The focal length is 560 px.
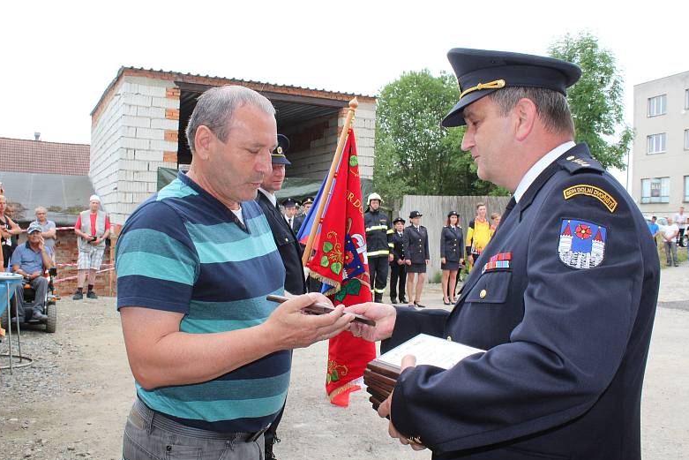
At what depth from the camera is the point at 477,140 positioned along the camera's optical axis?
1864mm

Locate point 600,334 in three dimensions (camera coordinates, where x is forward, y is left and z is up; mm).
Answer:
(1283, -584, -238)

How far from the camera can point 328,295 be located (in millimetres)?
5620

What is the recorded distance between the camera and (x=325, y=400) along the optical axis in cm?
562

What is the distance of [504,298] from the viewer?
1.63 meters

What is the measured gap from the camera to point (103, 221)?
1178 centimetres

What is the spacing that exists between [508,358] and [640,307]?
48 cm

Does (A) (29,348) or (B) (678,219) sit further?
(B) (678,219)

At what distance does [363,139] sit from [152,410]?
41.6 ft

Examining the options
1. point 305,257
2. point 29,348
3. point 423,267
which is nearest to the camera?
point 305,257

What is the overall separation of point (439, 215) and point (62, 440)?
517 inches

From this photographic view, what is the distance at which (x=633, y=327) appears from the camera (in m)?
1.53

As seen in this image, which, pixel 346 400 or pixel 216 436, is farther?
pixel 346 400

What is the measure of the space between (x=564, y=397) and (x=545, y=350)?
0.39 feet

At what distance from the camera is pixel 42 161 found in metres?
39.0

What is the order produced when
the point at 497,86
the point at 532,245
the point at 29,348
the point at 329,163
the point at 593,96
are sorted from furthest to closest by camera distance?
1. the point at 593,96
2. the point at 329,163
3. the point at 29,348
4. the point at 497,86
5. the point at 532,245

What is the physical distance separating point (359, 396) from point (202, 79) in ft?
29.8

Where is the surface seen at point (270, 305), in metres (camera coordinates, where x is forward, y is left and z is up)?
(2.11, 0.28, -0.28)

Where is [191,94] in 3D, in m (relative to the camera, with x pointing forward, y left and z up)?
(13.77, 3.75, 3.32)

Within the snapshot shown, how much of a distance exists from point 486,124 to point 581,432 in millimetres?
956

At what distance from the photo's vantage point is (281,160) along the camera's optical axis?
5345 millimetres

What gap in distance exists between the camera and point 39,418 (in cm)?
493

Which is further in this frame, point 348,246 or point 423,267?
point 423,267
